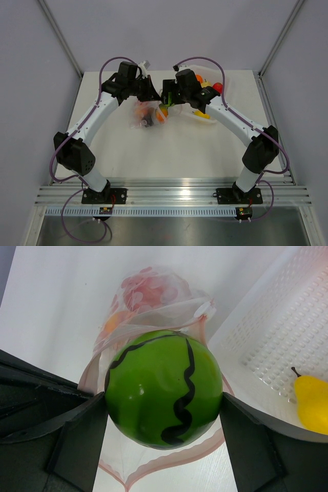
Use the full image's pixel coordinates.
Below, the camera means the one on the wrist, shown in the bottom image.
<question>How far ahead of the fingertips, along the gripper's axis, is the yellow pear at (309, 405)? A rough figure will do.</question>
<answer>~5 cm</answer>
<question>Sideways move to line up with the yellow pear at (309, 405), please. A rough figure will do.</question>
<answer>19 cm right</answer>
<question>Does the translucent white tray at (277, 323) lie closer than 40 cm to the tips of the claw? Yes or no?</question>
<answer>yes</answer>
